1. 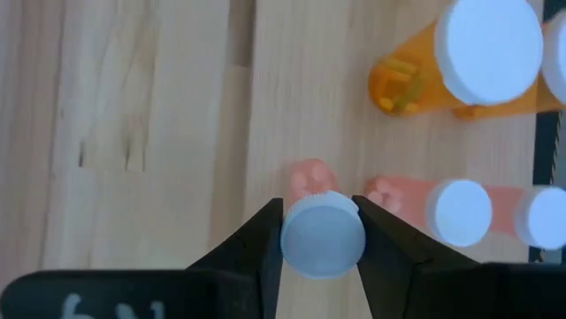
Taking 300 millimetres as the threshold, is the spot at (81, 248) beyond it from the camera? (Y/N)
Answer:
N
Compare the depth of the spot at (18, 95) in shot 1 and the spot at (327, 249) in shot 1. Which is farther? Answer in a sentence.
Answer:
The spot at (18, 95) in shot 1 is farther.
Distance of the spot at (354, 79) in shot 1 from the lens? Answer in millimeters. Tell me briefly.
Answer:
Close to 169 millimetres.
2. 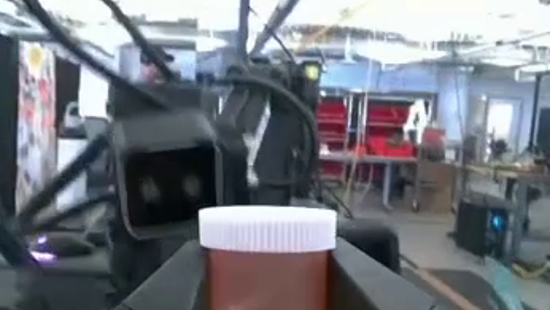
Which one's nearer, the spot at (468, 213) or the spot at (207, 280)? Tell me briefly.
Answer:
The spot at (207, 280), I think.
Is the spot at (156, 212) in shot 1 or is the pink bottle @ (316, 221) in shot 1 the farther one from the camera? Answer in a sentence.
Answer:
The farther one is the spot at (156, 212) in shot 1.
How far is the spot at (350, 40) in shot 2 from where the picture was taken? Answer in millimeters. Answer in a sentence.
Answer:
It's 4792 millimetres away.
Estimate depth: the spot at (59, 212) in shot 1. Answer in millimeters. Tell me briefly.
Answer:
Around 177 millimetres.
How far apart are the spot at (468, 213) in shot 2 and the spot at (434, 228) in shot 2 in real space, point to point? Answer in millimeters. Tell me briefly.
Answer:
Best guess: 421 millimetres.
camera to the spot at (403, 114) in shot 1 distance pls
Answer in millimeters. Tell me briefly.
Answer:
About 168 millimetres from the camera.
